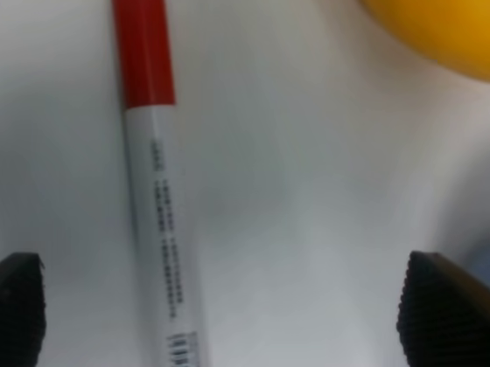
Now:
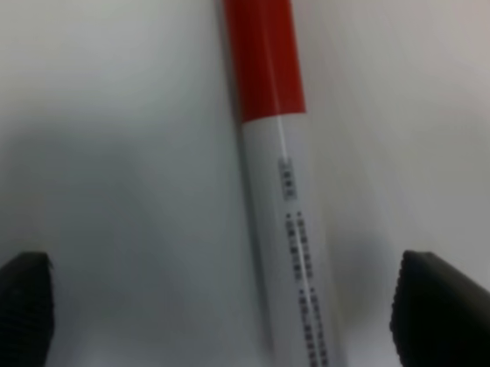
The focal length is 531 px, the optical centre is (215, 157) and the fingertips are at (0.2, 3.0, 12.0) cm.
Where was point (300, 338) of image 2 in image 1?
[160, 276]
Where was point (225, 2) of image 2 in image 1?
[115, 14]
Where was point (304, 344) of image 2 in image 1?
[164, 280]
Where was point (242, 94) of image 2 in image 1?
[126, 87]
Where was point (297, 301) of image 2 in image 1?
[160, 247]
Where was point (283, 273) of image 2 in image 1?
[151, 226]
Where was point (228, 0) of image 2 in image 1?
[117, 13]
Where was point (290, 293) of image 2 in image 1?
[154, 241]
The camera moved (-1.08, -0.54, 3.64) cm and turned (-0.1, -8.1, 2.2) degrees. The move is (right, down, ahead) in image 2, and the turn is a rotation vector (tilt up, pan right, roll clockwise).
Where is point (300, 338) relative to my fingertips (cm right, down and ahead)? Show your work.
Match in image 1: (160, 276)
Lens distortion: small
Corrected for the turn = (160, 276) rotated by (0.1, 8.1, -2.2) degrees = (240, 275)
Disparity in y = 275 - 338 = -63 px
Pixels from centre = 275 - 157 = 118 px
Depth = (focal length · move down - pixels from centre · move ahead) / disparity = (531 · (-0.54) - 118 · 3.64) / (-63) = (-286.74 - 429.52) / (-63) = -716.26 / (-63) = 11.4 cm
Right of the camera = (x - centre x) · depth / focal length = (300 - 215) · 11.4 / 531 = 1.8 cm
Down from the camera = (y - centre y) · depth / focal length = (338 - 157) · 11.4 / 531 = 3.9 cm
From the fingertips = (right, down, depth) - fingertips = (1.8, 3.9, 11.4) - (0.2, 3.0, 12.0) = (1.6, 0.9, -0.6) cm
Between the fingers? yes
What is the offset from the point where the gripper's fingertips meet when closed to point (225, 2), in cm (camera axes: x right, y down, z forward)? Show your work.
Match in image 1: (115, 14)
Lens distortion: small
Corrected for the turn = (115, 14) rotated by (0.1, 8.1, -2.2) degrees = (186, 18)
Disparity in x = 186 - 225 = -39 px
Pixels from centre = 186 - 215 = -29 px
Depth = (focal length · move right - pixels from centre · move ahead) / disparity = (531 · (-1.08) - (-29) · 3.64) / (-39) = (-573.48 - (-105.56)) / (-39) = -467.92 / (-39) = 12.0 cm
Right of the camera = (x - centre x) · depth / focal length = (225 - 215) · 12.0 / 531 = 0.2 cm
Down from the camera = (y - centre y) · depth / focal length = (2 - 157) · 12.0 / 531 = -3.5 cm
From the fingertips = (right, down, depth) - fingertips = (0.2, -3.5, 12.0) - (0.2, 3.0, 12.0) = (0.0, -6.5, 0.0) cm
Between the fingers? no
